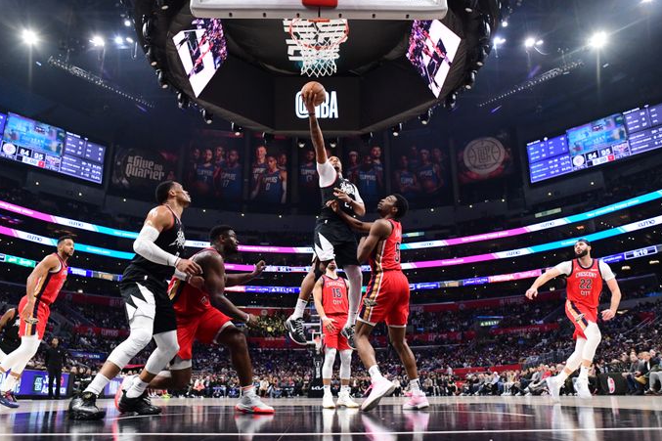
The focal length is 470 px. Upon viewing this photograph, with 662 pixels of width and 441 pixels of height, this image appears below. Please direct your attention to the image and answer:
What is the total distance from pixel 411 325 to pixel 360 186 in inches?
532

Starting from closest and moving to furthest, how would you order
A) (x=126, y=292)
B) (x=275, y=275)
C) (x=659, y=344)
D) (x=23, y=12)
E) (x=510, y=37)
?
1. (x=126, y=292)
2. (x=659, y=344)
3. (x=23, y=12)
4. (x=510, y=37)
5. (x=275, y=275)

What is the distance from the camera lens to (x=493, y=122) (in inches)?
1669

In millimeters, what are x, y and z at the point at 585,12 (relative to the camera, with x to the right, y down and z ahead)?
(14799, -12122, 27809)

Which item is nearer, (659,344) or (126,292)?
(126,292)

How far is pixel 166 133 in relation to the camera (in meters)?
41.4

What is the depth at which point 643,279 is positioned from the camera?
37062mm

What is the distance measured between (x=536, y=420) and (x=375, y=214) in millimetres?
43635

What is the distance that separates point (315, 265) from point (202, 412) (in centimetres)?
234

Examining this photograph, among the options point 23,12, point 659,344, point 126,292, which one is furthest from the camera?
point 23,12

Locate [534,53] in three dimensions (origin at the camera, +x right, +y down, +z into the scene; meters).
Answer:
(14.19, -11.66, 33.21)

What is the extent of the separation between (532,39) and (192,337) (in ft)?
108

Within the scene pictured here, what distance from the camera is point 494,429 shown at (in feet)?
10.1

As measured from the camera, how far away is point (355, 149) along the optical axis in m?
44.1

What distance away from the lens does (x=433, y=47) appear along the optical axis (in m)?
7.79

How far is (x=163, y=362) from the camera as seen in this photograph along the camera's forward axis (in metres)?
4.48

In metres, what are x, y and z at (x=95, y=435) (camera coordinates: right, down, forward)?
(-1.45, 1.33, 2.84)

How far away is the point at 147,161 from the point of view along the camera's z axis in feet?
135

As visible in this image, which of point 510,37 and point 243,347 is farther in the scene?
point 510,37

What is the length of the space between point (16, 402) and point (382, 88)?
787 cm

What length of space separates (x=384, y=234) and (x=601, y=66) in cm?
3568

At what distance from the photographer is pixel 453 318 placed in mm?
41342
